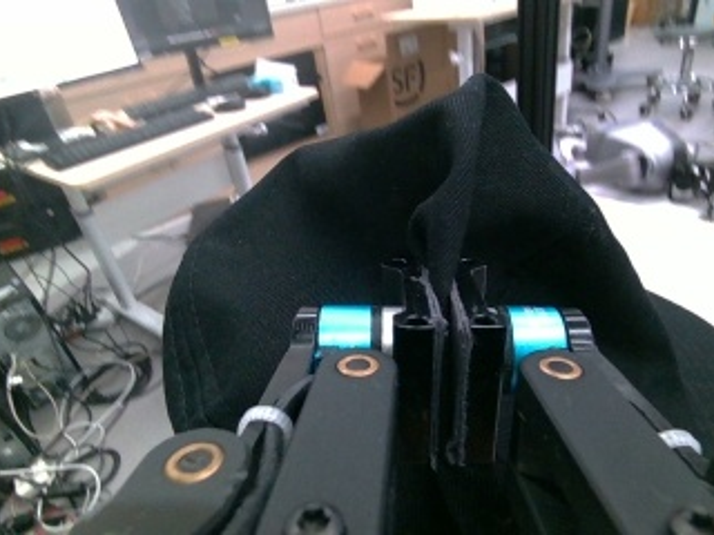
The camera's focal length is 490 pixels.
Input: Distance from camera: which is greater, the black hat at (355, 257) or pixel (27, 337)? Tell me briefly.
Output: Pixel (27, 337) is more distant.
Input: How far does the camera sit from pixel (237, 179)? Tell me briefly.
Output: Roughly 1.90 m from the viewpoint.
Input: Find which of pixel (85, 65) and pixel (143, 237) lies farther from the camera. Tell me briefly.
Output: Pixel (143, 237) is the more distant one.
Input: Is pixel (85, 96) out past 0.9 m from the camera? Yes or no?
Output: yes
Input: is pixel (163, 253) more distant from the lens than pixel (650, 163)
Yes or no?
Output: yes
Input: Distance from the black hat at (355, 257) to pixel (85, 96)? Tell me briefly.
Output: Best guess: 2.32 m.
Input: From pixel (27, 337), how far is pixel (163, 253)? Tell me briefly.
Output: I get 0.87 m.
